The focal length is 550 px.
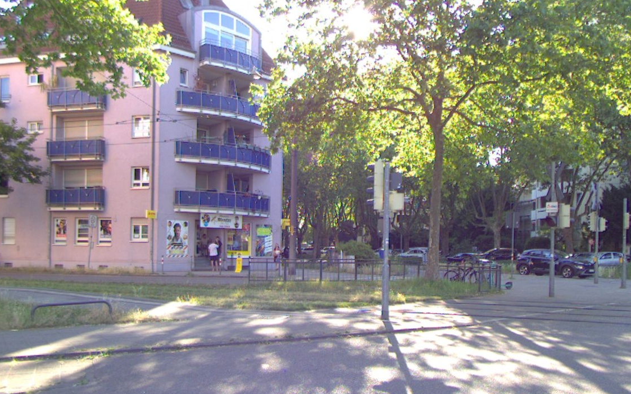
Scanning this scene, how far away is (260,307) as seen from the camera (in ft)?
44.5

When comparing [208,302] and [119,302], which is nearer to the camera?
[119,302]

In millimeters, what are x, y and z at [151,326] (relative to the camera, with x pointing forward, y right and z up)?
(10138, -3075, -2343)

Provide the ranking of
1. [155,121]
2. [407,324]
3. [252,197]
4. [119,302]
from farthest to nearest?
[252,197]
[155,121]
[119,302]
[407,324]

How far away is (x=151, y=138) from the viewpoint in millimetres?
30734

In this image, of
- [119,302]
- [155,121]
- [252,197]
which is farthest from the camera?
[252,197]

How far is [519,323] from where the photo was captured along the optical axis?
1163 cm

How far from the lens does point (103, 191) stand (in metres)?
31.3

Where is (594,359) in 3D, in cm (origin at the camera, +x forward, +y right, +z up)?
(777, 395, -222)

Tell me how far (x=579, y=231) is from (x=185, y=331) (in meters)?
57.9

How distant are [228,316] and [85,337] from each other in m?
3.67

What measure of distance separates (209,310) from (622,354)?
8704 millimetres

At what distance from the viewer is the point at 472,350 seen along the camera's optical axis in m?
8.56

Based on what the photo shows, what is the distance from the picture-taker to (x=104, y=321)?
10.9 m

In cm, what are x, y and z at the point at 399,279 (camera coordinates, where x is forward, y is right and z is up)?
(2083, 315, -301)

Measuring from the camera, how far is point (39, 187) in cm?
3242

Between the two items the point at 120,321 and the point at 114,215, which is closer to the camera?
the point at 120,321

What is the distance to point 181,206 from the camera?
103 ft

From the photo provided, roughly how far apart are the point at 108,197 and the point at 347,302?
68.3ft

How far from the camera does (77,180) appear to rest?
3256 cm

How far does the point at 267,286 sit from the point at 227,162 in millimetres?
15353

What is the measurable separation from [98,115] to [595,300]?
27490mm

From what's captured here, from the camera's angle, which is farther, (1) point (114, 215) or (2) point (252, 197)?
(2) point (252, 197)
